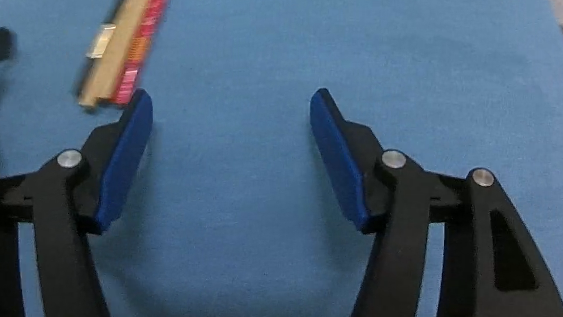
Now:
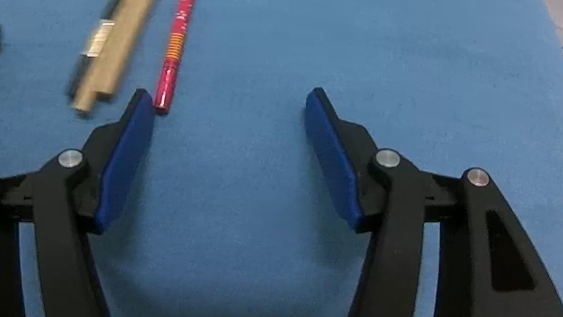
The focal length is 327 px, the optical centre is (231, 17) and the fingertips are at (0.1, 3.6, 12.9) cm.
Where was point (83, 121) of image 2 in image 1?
[90, 119]
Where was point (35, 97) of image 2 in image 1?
[45, 97]
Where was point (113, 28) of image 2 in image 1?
[115, 31]
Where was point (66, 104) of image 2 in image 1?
[73, 103]
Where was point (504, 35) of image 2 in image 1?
[502, 23]
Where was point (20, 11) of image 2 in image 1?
[29, 20]
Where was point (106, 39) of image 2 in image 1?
[108, 41]
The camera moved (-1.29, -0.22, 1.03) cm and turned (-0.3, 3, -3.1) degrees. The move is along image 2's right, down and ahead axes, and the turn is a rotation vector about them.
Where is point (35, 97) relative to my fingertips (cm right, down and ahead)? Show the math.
Same point in image 1: (45, 97)
Lens distortion: large, but it mostly cancels out here
Without the rotation = (45, 97) rotated by (0.3, -3, 3.1) degrees = (18, 87)
Parallax in x = 18 - 35 = -17 px
Pixels from centre = 18 - 231 = -213 px
Depth = (focal length × move right - pixels from centre × move ahead) / parallax = (327 × (-1.29) - (-213) × 1.03) / (-17) = (-421.83 - (-219.39)) / (-17) = -202.44 / (-17) = 11.9 cm
Right of the camera ≈ -8.4 cm
Down from the camera ≈ 3.4 cm
Offset = (right, down, depth) - fingertips = (-8.4, 3.4, 11.9) - (0.1, 3.6, 12.9) = (-8.5, -0.2, -1.0) cm
Between the fingers? no
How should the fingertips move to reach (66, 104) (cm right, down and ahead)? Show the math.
Same point in image 1: (73, 103)
Lens distortion: large, but it mostly cancels out here
Without the rotation = (73, 103) rotated by (0.3, -3, 3.1) degrees = (47, 94)
Parallax in x = 47 - 66 = -19 px
Pixels from centre = 47 - 231 = -184 px
Depth = (focal length × move right - pixels from centre × move ahead) / parallax = (327 × (-1.29) - (-184) × 1.03) / (-19) = (-421.83 - (-189.52)) / (-19) = -232.31 / (-19) = 12.2 cm
Right of the camera ≈ -7.0 cm
Down from the camera ≈ 3.7 cm
Offset = (right, down, depth) - fingertips = (-7.0, 3.7, 12.2) - (0.1, 3.6, 12.9) = (-7.1, 0.1, -0.7) cm
Between the fingers? no
